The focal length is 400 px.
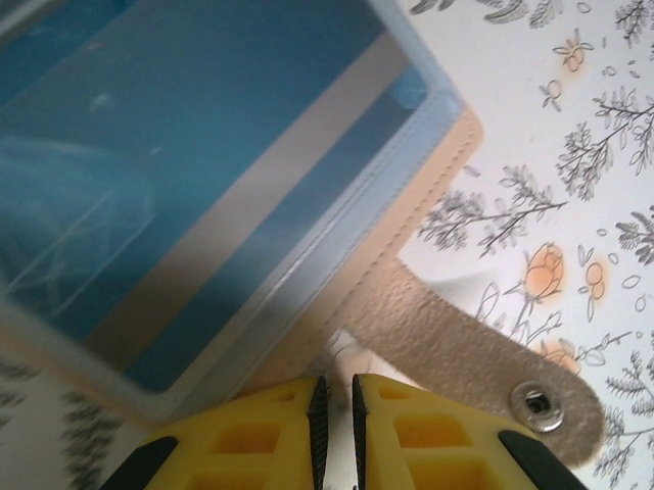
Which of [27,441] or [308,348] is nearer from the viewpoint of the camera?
[27,441]

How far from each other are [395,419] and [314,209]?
4.7 cm

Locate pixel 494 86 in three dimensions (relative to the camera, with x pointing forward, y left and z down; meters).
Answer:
(0.113, -0.047, -0.045)

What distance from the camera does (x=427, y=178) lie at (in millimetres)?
104

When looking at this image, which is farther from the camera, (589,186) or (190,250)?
(589,186)

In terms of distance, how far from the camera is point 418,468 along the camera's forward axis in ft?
0.180

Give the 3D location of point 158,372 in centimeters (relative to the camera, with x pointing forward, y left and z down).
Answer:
(7.8, 3.4, 2.5)

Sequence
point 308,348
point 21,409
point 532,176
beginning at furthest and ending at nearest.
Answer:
point 532,176, point 308,348, point 21,409

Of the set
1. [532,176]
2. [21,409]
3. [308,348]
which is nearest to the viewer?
[21,409]

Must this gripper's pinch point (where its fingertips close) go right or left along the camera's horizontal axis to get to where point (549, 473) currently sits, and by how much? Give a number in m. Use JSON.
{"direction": "right", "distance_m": 0.027}

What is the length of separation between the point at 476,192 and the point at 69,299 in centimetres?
10.0

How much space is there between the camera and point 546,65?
12.1 cm

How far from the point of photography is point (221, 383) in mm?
83

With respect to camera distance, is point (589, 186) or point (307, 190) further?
point (589, 186)

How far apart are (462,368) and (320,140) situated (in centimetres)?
7.0

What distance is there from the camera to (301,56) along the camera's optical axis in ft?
0.282

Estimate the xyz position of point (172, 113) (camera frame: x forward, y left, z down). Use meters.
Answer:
(0.075, 0.030, -0.025)

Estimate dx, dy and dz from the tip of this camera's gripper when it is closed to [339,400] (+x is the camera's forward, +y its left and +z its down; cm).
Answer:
(0.2, 0.0, 0.3)

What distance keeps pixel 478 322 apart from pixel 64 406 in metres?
0.099

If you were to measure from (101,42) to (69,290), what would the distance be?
0.044 meters

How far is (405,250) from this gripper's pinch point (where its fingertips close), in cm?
3.8

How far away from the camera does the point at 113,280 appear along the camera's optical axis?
74 mm

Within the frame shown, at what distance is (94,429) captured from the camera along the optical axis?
74mm

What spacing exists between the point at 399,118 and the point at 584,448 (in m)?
0.115

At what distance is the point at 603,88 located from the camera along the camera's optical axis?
13.4 cm

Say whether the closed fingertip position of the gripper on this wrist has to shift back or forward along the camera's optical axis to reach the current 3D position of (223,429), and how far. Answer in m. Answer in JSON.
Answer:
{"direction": "back", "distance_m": 0.025}

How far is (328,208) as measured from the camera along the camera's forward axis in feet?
0.302
